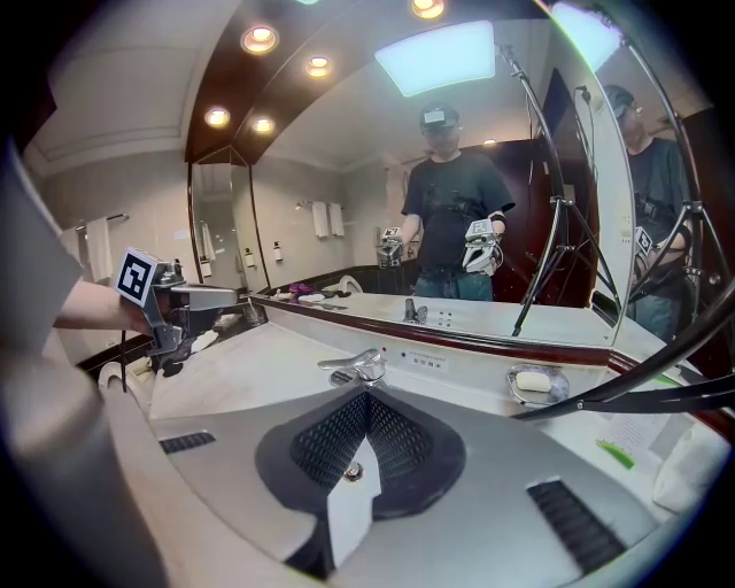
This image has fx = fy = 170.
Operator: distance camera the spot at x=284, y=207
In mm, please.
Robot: I'd estimate 1393mm.
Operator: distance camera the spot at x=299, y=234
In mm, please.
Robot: I'd estimate 1547mm.
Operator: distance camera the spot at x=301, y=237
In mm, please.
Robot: I'd estimate 1571mm.
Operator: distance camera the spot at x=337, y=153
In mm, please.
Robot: I'd estimate 1575mm.
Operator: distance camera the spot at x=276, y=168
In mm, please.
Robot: I'd estimate 1264mm.
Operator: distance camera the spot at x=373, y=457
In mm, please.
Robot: I'd estimate 222mm.
